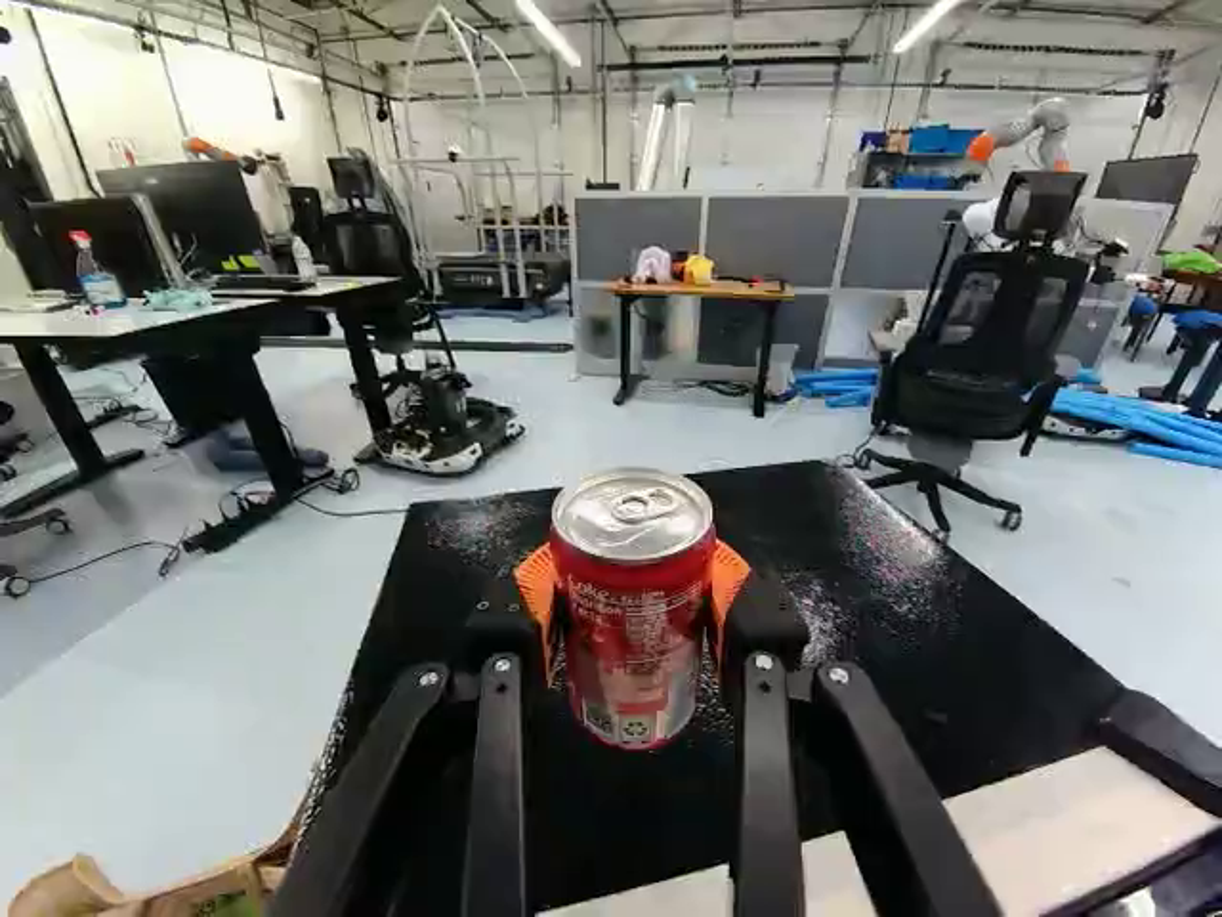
The silver lid is roughly 5.7 cm across.
The camera sees the silver lid at a depth of 16.5 cm.
